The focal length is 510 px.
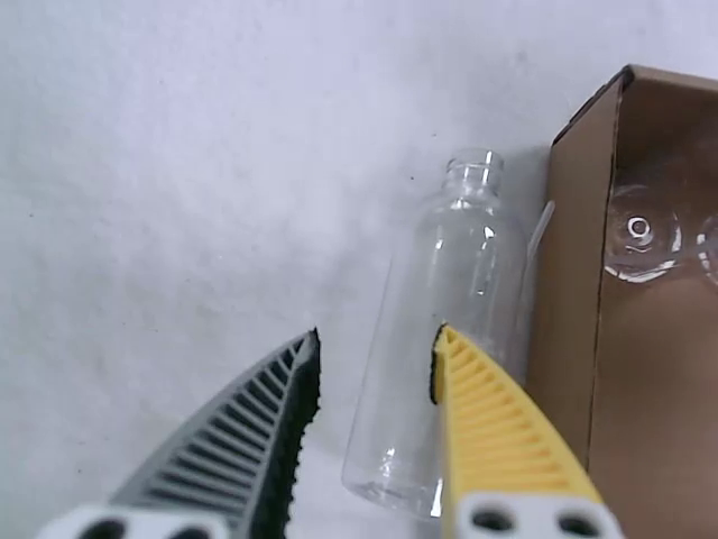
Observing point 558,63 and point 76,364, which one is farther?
point 558,63

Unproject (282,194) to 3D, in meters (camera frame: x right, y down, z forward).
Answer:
(-0.028, -0.029, 0.189)

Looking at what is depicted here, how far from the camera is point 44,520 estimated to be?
0.523 ft

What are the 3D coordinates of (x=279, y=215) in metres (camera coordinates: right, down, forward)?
(-0.029, -0.021, 0.187)

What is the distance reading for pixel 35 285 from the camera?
0.572 feet

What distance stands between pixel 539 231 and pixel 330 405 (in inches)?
3.94

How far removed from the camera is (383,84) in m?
0.202

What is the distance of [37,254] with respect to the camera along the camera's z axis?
17.7 centimetres

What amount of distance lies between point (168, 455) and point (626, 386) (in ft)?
0.525

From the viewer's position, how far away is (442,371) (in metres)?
0.120

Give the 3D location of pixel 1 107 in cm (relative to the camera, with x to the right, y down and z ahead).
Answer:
(-13.2, -6.1, 18.7)

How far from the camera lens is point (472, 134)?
0.657 feet

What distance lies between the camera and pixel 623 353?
18.5cm

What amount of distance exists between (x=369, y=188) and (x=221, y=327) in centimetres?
7.4

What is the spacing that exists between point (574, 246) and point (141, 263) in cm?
14.6

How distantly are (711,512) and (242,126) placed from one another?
0.716 feet

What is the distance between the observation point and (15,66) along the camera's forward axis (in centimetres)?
19.1

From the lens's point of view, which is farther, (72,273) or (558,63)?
(558,63)

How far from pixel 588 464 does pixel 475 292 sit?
0.232ft

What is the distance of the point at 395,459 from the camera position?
0.171 metres

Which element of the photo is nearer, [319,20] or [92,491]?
[92,491]
